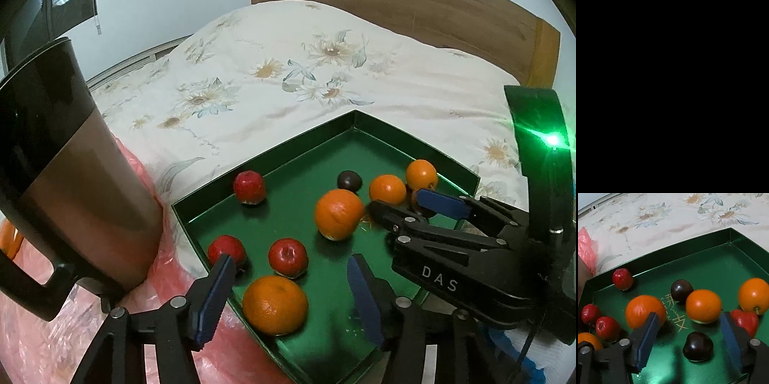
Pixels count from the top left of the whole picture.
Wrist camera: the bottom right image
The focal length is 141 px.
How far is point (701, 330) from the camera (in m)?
0.147
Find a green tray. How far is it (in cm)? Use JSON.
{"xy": [739, 241], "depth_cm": 23.6}
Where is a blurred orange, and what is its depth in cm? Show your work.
Position in the image: (703, 306)
Opposite edges: (685, 306), (721, 306)
Apparent span = 721 - 685 = 36 px
Physical span: about 3.6 cm
Depth = focal length * physical span / apparent span = 141 * 3.6 / 36 = 14.1 cm
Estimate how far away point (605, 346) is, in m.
0.143
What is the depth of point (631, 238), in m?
0.343
